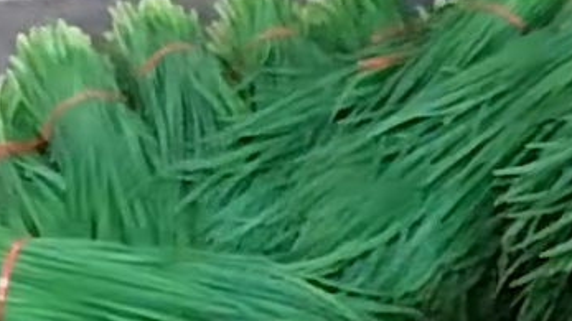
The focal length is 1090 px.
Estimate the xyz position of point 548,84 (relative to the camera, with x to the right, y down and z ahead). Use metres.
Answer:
(0.233, -0.067, 0.948)

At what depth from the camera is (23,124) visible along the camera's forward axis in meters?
1.12

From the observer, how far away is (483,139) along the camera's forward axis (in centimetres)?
89.8

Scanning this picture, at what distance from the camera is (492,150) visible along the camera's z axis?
0.89 m

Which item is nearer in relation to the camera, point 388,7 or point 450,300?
point 450,300

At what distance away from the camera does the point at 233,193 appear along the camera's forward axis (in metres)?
1.00

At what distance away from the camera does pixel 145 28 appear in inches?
47.42

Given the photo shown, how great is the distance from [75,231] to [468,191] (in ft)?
1.20

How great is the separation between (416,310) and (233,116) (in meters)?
0.29

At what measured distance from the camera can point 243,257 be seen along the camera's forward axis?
0.94 meters

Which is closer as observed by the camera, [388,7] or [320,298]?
[320,298]

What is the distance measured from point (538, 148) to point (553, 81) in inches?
4.16

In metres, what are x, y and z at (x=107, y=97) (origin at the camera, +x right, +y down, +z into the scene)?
(-0.176, -0.063, 1.098)

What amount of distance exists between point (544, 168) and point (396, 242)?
0.14 metres

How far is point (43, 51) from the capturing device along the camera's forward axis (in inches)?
45.00

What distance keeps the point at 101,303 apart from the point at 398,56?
15.58 inches

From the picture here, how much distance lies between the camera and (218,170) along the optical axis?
1.00 m

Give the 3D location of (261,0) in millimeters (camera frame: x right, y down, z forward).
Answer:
(-29, -186, 1262)

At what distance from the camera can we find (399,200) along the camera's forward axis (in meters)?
0.91

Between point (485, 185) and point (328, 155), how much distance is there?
5.92 inches
